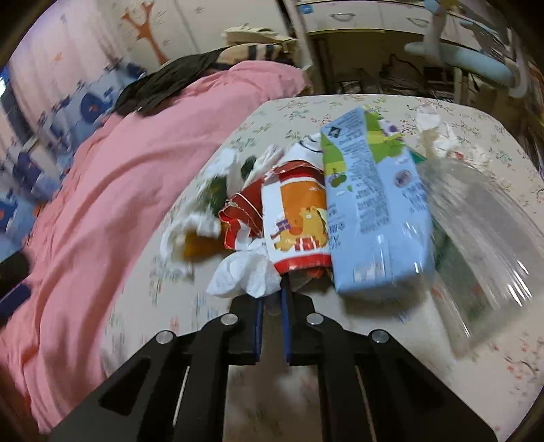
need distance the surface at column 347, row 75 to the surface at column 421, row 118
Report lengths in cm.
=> The distance is about 150.3 cm.
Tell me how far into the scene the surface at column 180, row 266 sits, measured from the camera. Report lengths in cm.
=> Roughly 16.3 cm.
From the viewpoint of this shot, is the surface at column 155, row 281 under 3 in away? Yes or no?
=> No.
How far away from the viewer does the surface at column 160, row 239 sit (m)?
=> The depth is 0.201 m.
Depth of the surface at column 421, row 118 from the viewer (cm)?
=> Close to 13.2 cm.
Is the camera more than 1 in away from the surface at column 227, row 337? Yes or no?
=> Yes.
